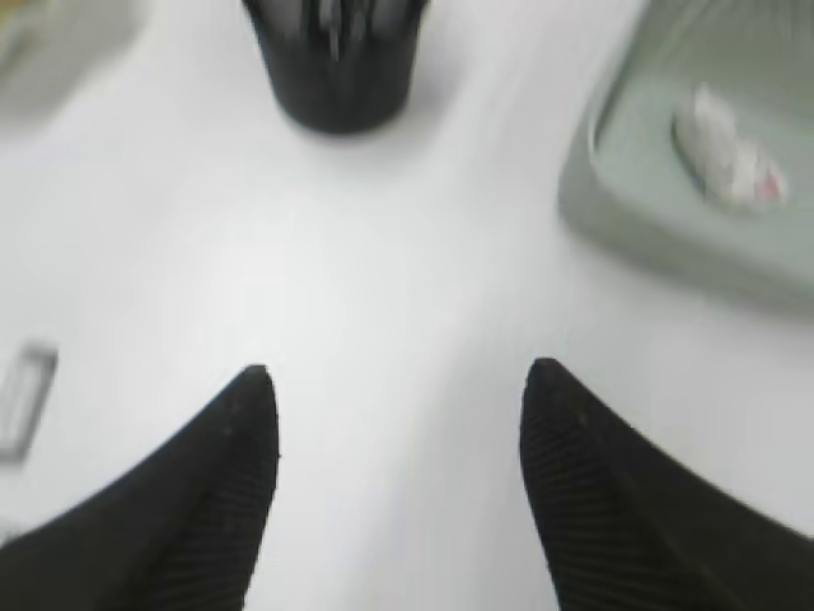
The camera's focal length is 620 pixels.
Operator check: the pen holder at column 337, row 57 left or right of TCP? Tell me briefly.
Left!
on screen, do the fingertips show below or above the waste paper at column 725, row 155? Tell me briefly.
The fingertips appear below the waste paper at column 725, row 155 in the frame.
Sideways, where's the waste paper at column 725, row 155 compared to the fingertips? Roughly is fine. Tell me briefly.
Probably 7 inches to the right.
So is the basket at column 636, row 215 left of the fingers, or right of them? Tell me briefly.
Looks like right.
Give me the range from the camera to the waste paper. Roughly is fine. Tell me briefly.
Maybe 13 inches.
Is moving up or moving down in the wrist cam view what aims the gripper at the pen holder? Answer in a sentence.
Shift up, then it points at the pen holder.
